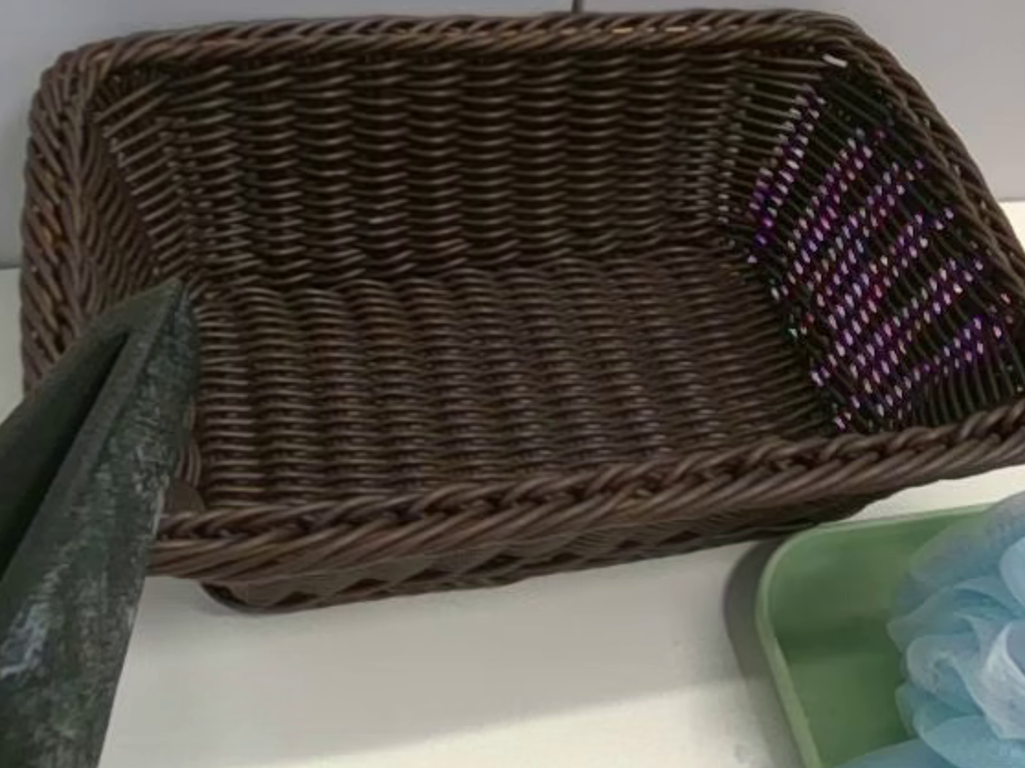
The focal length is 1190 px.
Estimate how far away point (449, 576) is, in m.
0.374
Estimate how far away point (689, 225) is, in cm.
48.4
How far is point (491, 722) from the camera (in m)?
0.360
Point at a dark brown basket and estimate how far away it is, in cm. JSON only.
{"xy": [627, 309], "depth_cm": 46.2}
